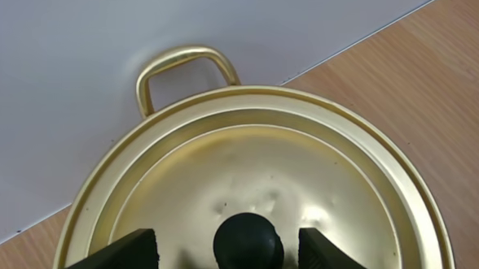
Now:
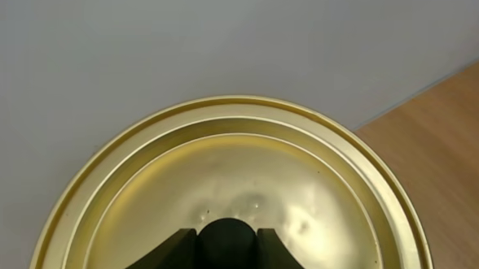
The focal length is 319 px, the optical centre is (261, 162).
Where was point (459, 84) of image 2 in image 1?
out of view
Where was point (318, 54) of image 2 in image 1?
out of view
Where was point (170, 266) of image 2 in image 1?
on the gripper
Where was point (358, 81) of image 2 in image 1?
out of view
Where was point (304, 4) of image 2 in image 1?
out of view
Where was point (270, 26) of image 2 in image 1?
out of view
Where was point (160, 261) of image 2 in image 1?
on the gripper
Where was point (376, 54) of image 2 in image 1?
out of view
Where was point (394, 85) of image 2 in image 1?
out of view
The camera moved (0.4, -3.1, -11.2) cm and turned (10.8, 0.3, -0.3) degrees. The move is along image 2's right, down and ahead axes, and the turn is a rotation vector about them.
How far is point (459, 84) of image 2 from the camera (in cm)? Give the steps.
Same point in image 1: out of view, so can't triangulate
Depth by eye ≈ 45.4 cm
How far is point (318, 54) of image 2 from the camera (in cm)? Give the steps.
Same point in image 1: out of view, so can't triangulate
Depth by eye ≈ 25.6 cm
